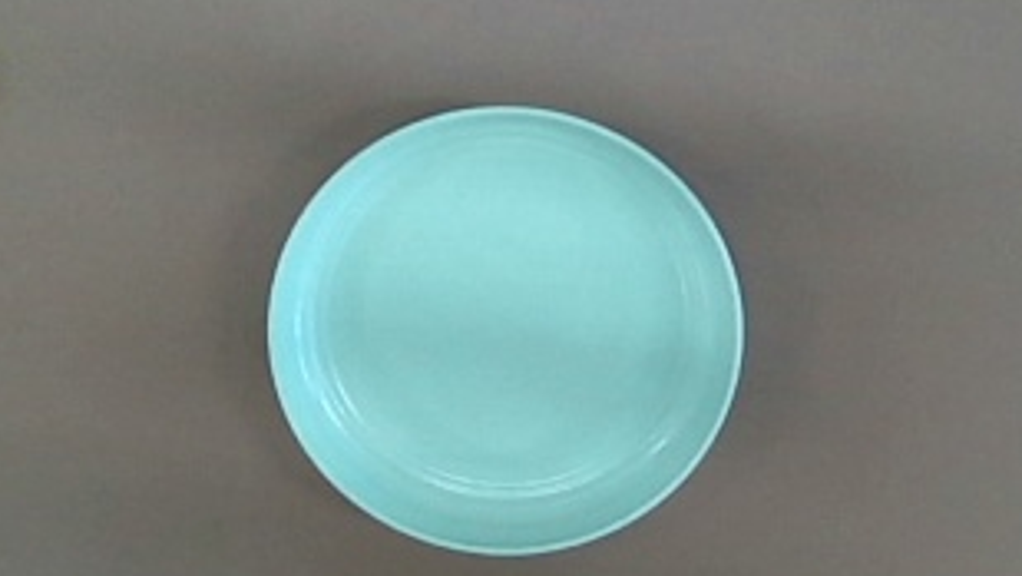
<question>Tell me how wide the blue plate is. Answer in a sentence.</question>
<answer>It's about 7.8 inches across.</answer>
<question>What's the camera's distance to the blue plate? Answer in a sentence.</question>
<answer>I'd say 21.8 inches.</answer>
